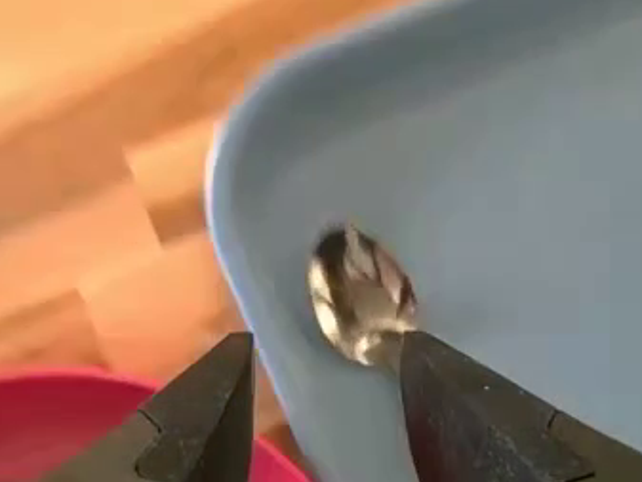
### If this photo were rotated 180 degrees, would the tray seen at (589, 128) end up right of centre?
No

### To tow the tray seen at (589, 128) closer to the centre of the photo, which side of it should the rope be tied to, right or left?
Left

